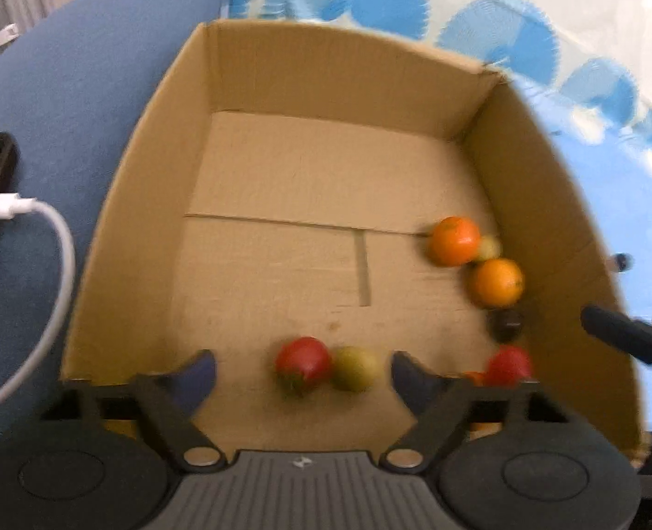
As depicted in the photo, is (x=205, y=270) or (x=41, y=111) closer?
(x=41, y=111)

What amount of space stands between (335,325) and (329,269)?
43 millimetres

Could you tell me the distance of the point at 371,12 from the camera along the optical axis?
445mm

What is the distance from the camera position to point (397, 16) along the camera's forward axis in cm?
44.9

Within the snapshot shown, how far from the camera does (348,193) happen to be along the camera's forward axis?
0.954 feet

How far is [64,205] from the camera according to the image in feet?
0.40

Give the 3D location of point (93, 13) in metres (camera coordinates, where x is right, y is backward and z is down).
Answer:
(-0.202, -0.190, -0.228)

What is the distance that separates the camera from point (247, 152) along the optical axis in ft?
0.95

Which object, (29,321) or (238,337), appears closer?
(29,321)

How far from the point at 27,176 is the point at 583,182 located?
2.073 feet

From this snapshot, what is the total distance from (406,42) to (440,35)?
319 mm

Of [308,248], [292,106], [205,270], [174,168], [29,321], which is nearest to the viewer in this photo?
[29,321]

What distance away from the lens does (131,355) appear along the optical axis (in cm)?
14.7

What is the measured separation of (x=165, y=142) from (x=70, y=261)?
12.9 centimetres

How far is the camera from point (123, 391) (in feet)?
0.26

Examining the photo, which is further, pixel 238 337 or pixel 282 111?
pixel 282 111

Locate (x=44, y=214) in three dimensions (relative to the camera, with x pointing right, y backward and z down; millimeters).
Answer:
(-98, -90, -18)

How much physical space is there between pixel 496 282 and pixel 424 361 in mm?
81

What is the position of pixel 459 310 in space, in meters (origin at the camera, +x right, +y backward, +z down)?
(0.105, -0.254, 0.035)

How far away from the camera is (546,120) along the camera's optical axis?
470 millimetres

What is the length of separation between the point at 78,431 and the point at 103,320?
0.248 feet

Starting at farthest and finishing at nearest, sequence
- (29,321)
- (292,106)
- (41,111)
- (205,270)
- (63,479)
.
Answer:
(292,106) → (205,270) → (41,111) → (29,321) → (63,479)

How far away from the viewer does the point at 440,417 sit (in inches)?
2.97
